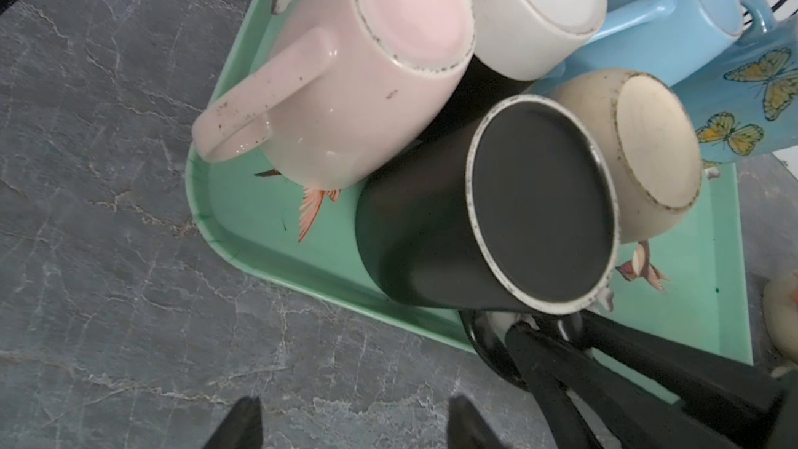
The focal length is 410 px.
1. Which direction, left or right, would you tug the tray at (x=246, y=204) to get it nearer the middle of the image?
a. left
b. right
b.
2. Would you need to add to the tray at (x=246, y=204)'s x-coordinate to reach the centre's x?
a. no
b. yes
b.
